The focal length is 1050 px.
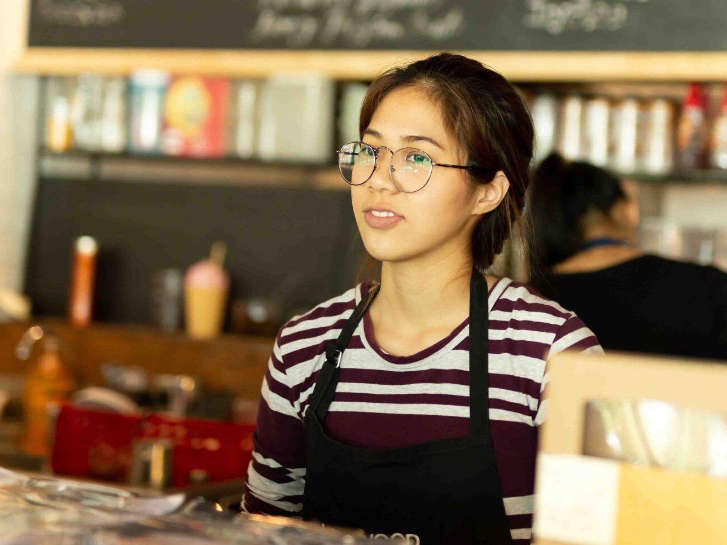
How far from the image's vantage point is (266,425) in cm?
154

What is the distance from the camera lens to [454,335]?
56.5 inches

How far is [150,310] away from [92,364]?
10.4 inches

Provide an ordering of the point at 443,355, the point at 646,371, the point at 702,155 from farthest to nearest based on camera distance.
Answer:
the point at 702,155
the point at 443,355
the point at 646,371

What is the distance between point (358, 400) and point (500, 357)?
0.68ft

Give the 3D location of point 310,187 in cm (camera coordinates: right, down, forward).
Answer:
(-17, -27, 332)

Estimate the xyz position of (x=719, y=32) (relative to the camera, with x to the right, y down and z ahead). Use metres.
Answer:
(0.91, -0.62, 2.72)

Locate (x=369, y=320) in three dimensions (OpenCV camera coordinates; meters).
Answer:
(0.01, 0.07, 1.51)

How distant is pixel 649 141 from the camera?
123 inches

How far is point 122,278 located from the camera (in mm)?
3484

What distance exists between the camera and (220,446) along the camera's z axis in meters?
2.53

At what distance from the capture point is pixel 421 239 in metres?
1.44

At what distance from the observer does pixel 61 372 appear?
316 centimetres

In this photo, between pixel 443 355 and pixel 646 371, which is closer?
pixel 646 371

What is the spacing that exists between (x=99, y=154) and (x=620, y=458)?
285 centimetres

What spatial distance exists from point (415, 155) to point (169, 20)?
6.84ft

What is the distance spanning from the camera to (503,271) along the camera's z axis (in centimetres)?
163

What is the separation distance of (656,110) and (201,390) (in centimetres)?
157

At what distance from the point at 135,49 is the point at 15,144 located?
0.54 meters

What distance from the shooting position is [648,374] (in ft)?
2.83

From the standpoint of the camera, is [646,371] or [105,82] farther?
[105,82]

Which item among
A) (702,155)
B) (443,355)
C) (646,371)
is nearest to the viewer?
(646,371)

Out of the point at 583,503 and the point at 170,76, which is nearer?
the point at 583,503
